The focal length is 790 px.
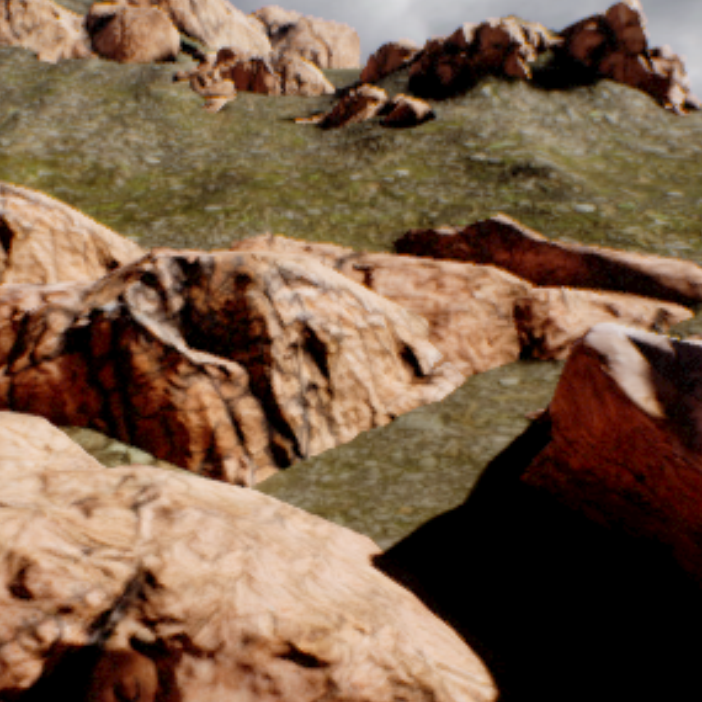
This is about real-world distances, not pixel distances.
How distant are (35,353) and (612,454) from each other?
1835cm

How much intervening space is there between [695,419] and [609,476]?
11.4 ft

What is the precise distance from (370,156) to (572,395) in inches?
1819

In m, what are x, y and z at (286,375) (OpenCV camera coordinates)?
(-2.20, 0.90, 26.47)

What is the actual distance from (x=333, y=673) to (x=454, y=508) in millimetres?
9282

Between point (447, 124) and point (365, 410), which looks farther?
point (447, 124)

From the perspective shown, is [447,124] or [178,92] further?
[178,92]

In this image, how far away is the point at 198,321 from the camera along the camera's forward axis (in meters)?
27.5

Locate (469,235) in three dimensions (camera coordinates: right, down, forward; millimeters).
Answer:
(6131, -5909, 43754)

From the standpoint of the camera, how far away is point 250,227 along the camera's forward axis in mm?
49113

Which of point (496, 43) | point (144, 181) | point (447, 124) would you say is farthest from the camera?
point (496, 43)

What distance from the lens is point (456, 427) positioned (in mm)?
27883

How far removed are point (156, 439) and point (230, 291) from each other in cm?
605

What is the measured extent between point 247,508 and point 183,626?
4855 mm

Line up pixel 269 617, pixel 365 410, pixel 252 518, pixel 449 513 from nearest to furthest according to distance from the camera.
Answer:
pixel 269 617 < pixel 252 518 < pixel 449 513 < pixel 365 410

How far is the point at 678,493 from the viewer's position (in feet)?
57.6

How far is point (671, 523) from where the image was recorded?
1898 cm

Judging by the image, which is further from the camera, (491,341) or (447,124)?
(447,124)

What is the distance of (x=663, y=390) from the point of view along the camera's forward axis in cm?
1857

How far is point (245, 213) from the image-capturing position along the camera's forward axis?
170ft

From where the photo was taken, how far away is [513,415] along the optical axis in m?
28.6

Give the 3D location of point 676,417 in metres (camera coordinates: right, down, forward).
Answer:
(7.06, 1.54, 17.80)

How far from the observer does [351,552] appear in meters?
19.7
